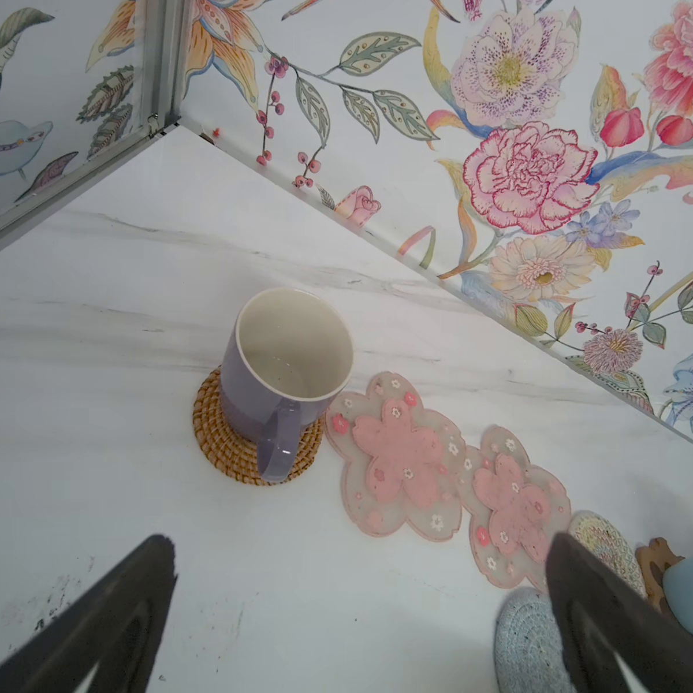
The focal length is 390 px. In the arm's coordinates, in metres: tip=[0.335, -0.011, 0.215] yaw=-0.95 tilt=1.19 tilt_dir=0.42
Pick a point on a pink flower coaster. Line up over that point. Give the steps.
Pink flower coaster: at (398, 443)
Going straight down, the gripper lands at: (209, 631)
Offset right in the picture: about 0.143 m
Offset up in the picture: about 0.140 m
Picture right, in the arm's axes = (cos(yaw), sin(yaw)) = (cos(-0.95), sin(-0.95)) = (0.582, -0.813)
Picture up, in the arm's axes = (-sin(yaw), cos(yaw)) = (0.813, 0.582)
Move = offset right * picture right + offset up * picture up = 0.143 * (0.582, -0.813) + 0.140 * (0.813, 0.582) = (0.197, -0.035) m
New position = tip + move = (0.335, -0.011) + (0.197, -0.035) = (0.532, -0.046) m
Length of the move = sqrt(0.197^2 + (-0.035)^2) = 0.200 m
Already lined up (within 0.02 m)? 0.200 >= 0.02, so no
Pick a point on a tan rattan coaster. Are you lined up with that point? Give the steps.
Tan rattan coaster: at (229, 451)
Going straight down, the gripper lands at: (209, 631)
Offset right in the picture: about -0.010 m (as if seen from straight overhead; perspective puts the point's pixel right of the landing spot)
Offset up in the picture: about 0.104 m
Picture right, in the arm's axes = (cos(yaw), sin(yaw)) = (cos(-0.95), sin(-0.95)) = (0.582, -0.813)
Picture up, in the arm's axes = (-sin(yaw), cos(yaw)) = (0.813, 0.582)
Move = offset right * picture right + offset up * picture up = -0.010 * (0.582, -0.813) + 0.104 * (0.813, 0.582) = (0.079, 0.069) m
New position = tip + move = (0.335, -0.011) + (0.079, 0.069) = (0.414, 0.058) m
Length of the move = sqrt(0.079^2 + 0.069^2) = 0.105 m
Lined up (within 0.02 m)? 0.105 >= 0.02, so no
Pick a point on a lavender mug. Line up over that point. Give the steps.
Lavender mug: at (264, 393)
Going straight down, the gripper lands at: (209, 631)
Offset right in the picture: about -0.006 m (as if seen from straight overhead; perspective puts the point's pixel right of the landing spot)
Offset up in the picture: about 0.109 m
Picture right, in the arm's axes = (cos(yaw), sin(yaw)) = (cos(-0.95), sin(-0.95)) = (0.582, -0.813)
Picture up, in the arm's axes = (-sin(yaw), cos(yaw)) = (0.813, 0.582)
Move = offset right * picture right + offset up * picture up = -0.006 * (0.582, -0.813) + 0.109 * (0.813, 0.582) = (0.085, 0.068) m
New position = tip + move = (0.335, -0.011) + (0.085, 0.068) = (0.420, 0.057) m
Length of the move = sqrt(0.085^2 + 0.068^2) = 0.109 m
Already lined up (within 0.02 m)? 0.109 >= 0.02, so no
